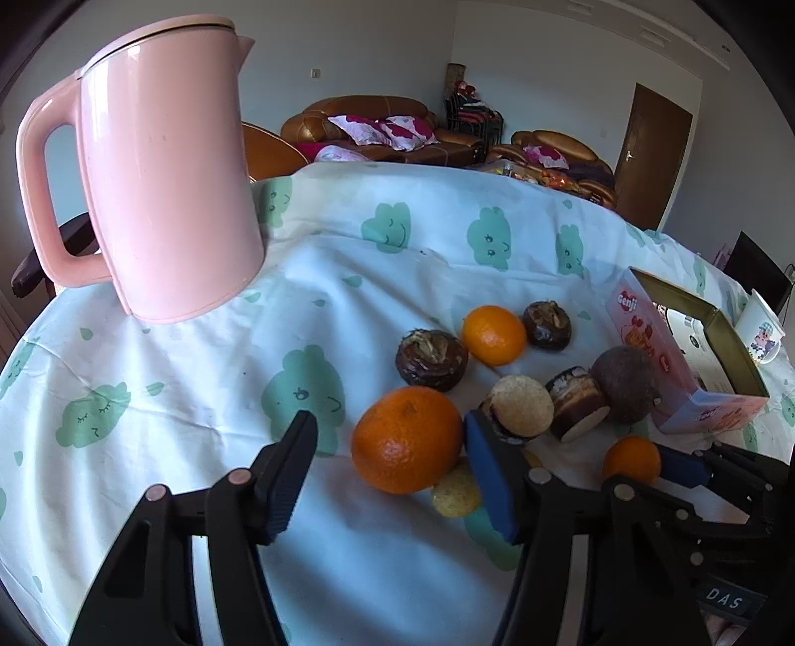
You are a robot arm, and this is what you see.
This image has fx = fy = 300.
- If a cursor moved straight across the picture from right to left, would it pass the fruit @ column 407, row 440 before the tall pink kettle?
[a] yes
[b] no
- [a] yes
- Drawing a vertical line through the tall pink kettle, how many of the fruit @ column 407, row 440 and the tall pink kettle lie strictly to its left in the picture: none or one?
[a] none
[b] one
- [a] none
- If a loop walks image rows from top to bottom, which of the fruit @ column 407, row 440 or the tall pink kettle does it hit last?
[a] the fruit
[b] the tall pink kettle
- [a] the fruit
- After turning the picture upside down, would the tall pink kettle end up nearer the top edge than the fruit @ column 407, row 440?
[a] yes
[b] no
- [b] no
